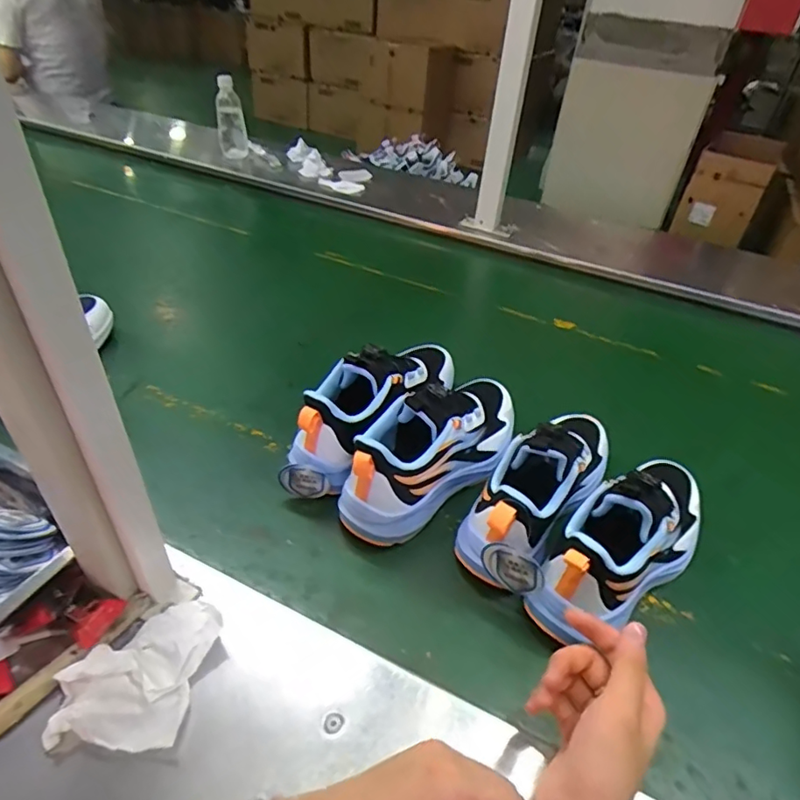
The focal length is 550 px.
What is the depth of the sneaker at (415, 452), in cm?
57.1
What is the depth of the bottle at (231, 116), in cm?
114.8
